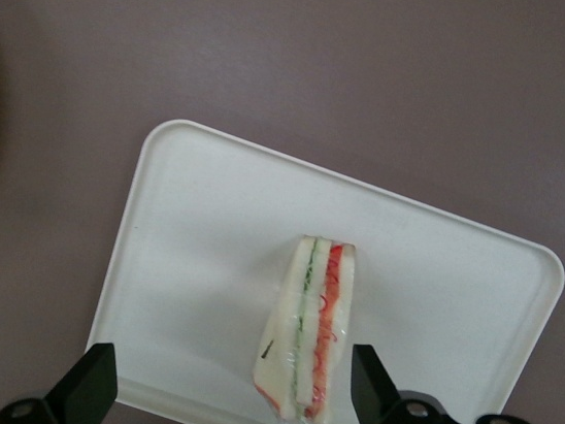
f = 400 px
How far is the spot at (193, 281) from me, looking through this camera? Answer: 35.4cm.
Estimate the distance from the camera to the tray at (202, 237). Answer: 34.9cm.
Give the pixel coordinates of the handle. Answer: No handle visible.
